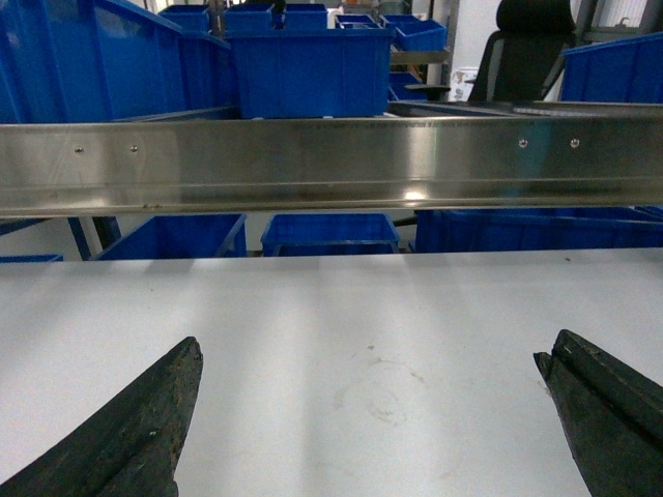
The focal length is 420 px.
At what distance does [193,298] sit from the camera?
0.470 metres

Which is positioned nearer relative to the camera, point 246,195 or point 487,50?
point 246,195

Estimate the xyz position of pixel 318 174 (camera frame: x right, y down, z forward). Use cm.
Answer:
(-2.5, -9.2, 45.5)

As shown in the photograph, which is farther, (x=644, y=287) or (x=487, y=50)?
(x=487, y=50)

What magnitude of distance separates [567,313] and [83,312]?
0.520 m

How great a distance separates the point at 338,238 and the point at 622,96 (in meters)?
0.899

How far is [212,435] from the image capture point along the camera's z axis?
12.45 inches

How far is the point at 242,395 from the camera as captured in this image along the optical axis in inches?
13.77

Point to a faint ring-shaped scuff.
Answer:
(378,393)

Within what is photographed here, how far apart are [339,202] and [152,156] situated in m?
0.203

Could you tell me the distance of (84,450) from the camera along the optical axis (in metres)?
0.065

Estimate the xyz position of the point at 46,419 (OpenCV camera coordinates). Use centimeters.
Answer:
(-23.5, 12.8, 33.3)

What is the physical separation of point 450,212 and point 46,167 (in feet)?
2.140

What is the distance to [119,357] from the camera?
0.392 m

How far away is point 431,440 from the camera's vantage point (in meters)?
0.312

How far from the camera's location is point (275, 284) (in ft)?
1.621

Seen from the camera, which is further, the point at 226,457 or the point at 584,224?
the point at 584,224

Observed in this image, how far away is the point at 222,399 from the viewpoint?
34.7 centimetres
